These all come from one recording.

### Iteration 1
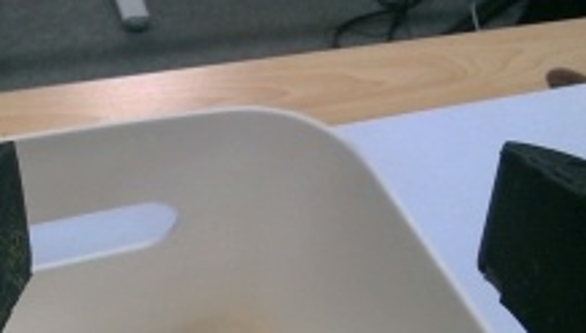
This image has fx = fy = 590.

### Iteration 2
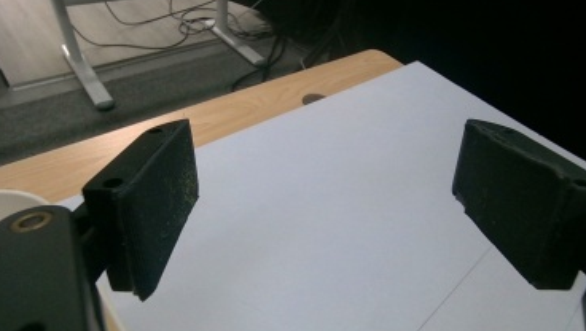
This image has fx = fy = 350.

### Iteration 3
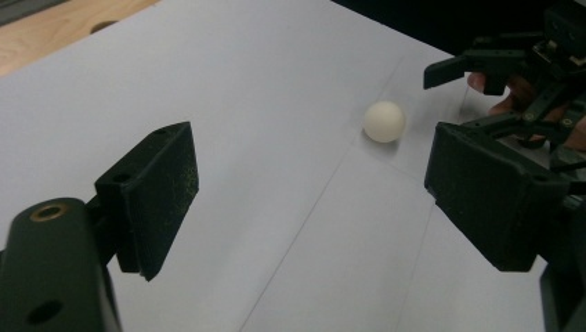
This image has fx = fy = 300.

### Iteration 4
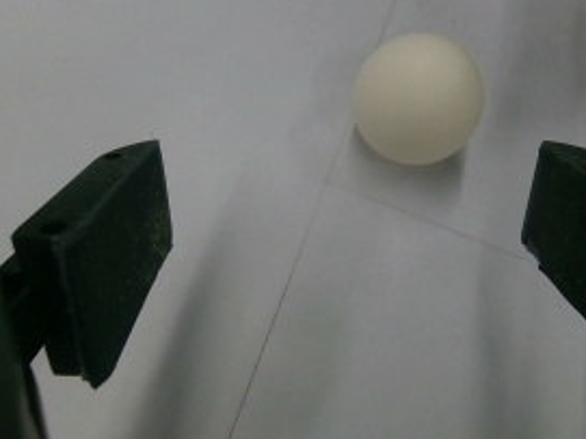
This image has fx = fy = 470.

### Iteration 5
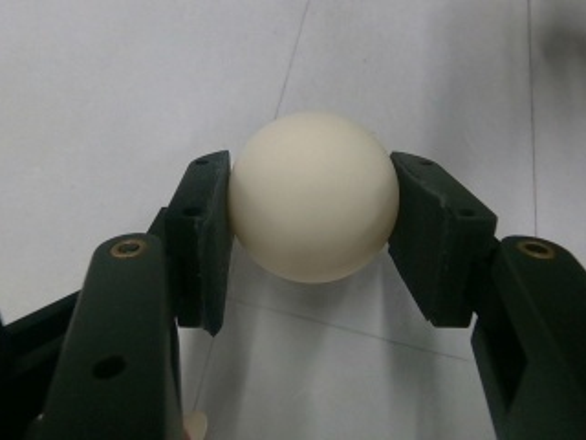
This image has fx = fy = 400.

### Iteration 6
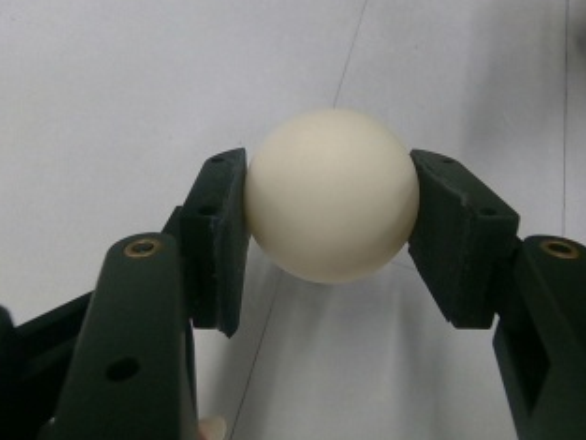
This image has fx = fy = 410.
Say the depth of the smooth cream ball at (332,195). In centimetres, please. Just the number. 7.1
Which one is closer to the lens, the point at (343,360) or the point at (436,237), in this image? point at (436,237)
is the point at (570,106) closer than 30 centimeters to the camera Yes
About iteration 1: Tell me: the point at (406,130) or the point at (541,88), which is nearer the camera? point at (406,130)
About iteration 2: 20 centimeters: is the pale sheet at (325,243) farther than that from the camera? Yes
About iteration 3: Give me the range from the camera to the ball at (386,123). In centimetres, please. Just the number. 27.8
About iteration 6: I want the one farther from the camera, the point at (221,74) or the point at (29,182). point at (221,74)
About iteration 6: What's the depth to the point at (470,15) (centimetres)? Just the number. 18.4
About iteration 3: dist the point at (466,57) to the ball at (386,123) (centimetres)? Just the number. 10.4
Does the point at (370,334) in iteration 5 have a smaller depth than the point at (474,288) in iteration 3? Yes
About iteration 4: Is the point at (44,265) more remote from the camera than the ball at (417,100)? No
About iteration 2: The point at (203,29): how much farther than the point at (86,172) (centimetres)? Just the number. 175.0
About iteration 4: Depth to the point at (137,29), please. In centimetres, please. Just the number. 16.9
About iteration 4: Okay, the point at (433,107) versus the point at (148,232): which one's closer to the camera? point at (148,232)
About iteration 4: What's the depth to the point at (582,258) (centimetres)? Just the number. 8.3
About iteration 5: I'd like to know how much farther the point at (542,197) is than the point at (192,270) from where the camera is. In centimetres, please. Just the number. 6.9
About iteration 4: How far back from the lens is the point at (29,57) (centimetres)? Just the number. 15.7
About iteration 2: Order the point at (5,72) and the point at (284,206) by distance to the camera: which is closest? point at (284,206)
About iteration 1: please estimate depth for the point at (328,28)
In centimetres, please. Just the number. 179.6
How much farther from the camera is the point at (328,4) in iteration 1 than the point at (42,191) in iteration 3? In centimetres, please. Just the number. 167.4
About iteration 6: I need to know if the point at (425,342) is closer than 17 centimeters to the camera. Yes
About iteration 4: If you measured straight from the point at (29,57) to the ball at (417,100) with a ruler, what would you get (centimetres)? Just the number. 12.6
